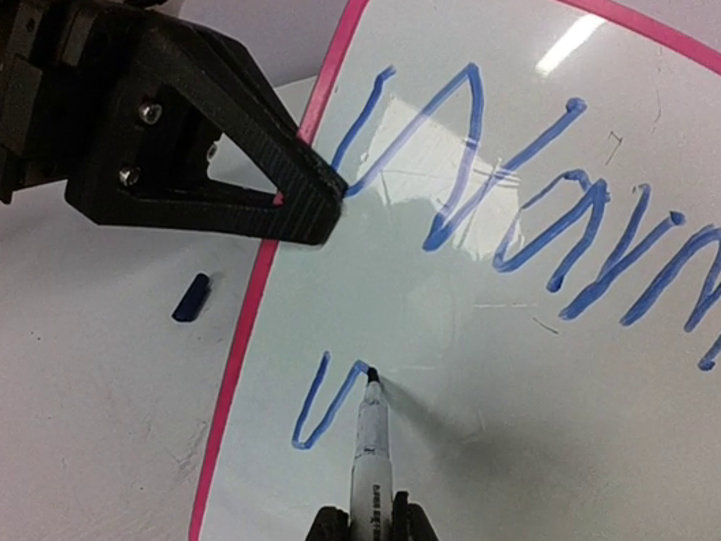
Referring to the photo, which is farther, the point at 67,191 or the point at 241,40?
the point at 241,40

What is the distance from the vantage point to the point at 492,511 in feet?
0.432

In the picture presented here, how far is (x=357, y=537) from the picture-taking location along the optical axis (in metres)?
0.082

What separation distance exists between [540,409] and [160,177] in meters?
0.138

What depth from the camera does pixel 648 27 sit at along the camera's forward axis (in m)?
0.095

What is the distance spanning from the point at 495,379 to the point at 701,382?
0.060 m

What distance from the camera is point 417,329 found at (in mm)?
133

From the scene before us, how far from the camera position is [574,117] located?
10.7 centimetres

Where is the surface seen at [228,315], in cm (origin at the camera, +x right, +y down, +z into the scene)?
(-9.8, 3.3, 33.7)

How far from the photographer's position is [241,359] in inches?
6.28

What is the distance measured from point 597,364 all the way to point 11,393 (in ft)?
1.180

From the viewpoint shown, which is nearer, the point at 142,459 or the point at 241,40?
the point at 142,459

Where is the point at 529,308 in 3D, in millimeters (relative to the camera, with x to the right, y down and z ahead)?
(45, 10, 119)

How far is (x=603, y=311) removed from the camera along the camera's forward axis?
0.366 ft

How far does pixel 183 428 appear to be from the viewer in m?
0.274

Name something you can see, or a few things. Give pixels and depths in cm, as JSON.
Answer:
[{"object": "dark blue marker cap", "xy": [190, 299], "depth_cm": 33.8}, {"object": "short V-shaped stroke", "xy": [308, 405], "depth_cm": 15.2}, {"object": "white marker", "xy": [371, 454], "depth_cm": 10.6}]

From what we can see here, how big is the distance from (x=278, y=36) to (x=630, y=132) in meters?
0.563

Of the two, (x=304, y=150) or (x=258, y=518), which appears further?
(x=258, y=518)
